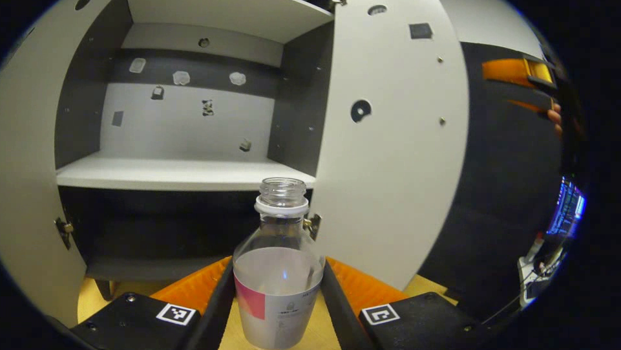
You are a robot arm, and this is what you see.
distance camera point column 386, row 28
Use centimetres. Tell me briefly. Estimated at 23.5 cm.
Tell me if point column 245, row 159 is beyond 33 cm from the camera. yes
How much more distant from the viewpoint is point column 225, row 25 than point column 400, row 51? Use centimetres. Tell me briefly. 15.5 cm behind.
